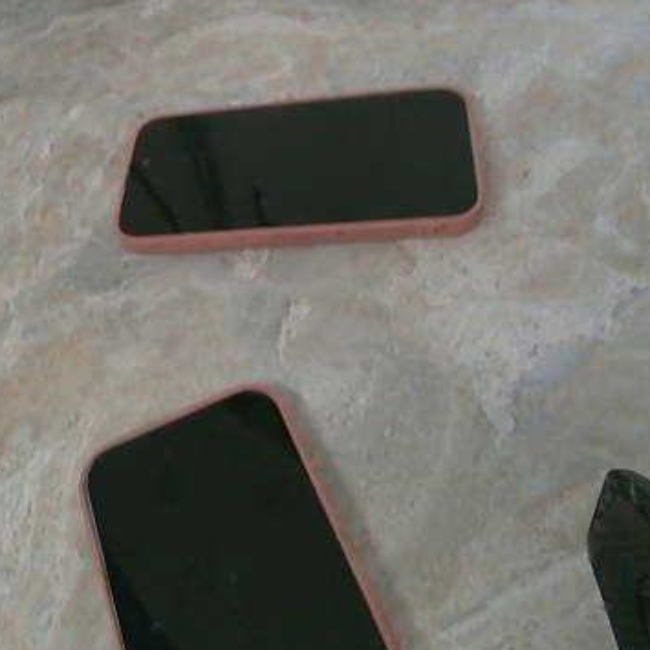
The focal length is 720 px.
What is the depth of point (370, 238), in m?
0.28
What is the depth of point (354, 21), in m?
0.36
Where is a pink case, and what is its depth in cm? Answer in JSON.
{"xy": [257, 387], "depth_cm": 24.6}
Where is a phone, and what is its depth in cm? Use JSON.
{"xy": [237, 588], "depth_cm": 21.0}
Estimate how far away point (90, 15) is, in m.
0.42
